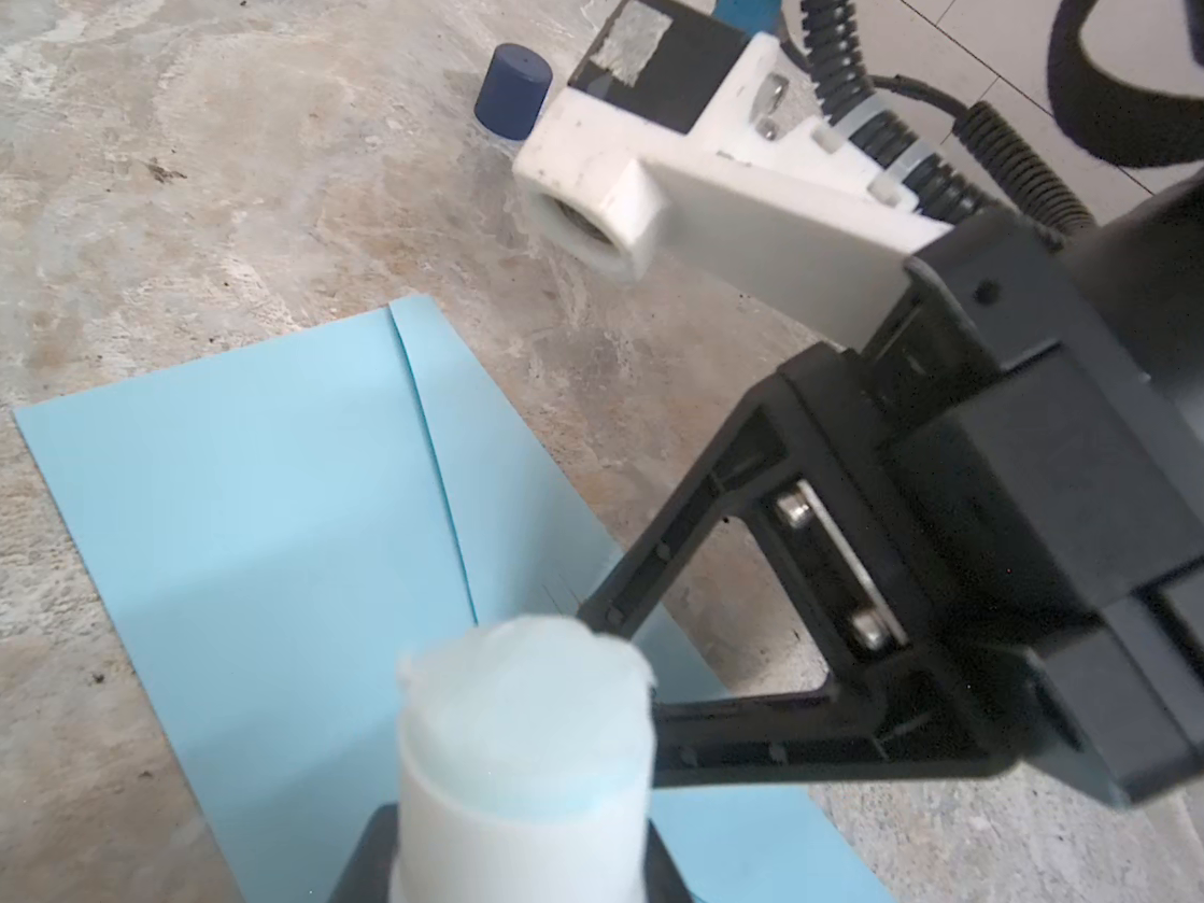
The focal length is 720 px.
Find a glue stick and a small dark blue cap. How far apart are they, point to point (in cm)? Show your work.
Glue stick: pixel (513, 802), depth ≈ 5.8 cm
Small dark blue cap: pixel (521, 75), depth ≈ 28.0 cm
Gap in the image plane ≈ 15.7 cm
Depth gap = 28.0 - 5.8 = 22.2 cm
Distance = √(gap in the image plane² + depth gap²) = √(15.7² + 22.2²) = 27.2 cm
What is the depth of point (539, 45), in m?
0.362
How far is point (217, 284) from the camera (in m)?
0.192
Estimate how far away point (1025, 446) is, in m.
0.088
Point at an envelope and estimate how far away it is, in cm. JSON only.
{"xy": [312, 497], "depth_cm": 16.6}
